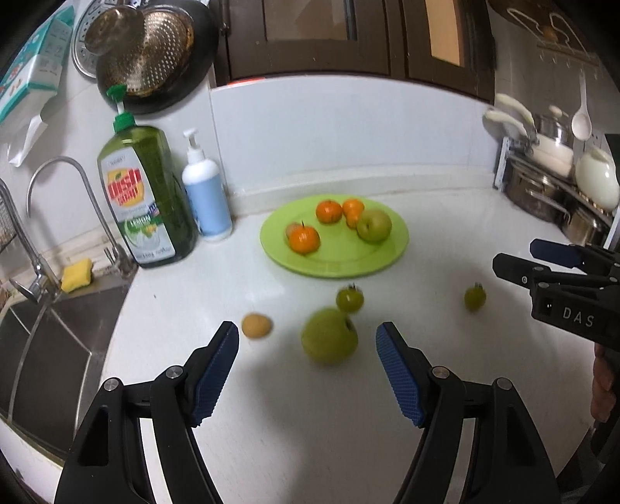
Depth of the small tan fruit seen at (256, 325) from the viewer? Roughly 0.220 m from the viewpoint.
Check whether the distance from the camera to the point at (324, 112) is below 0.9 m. yes
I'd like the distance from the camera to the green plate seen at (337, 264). Roughly 0.297 m.
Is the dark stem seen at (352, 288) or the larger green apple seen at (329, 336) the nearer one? The larger green apple.
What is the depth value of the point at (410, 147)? Looks like 0.435 m.
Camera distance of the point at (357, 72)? It's about 0.372 m away.
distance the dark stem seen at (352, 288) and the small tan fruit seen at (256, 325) Around 0.104 m.
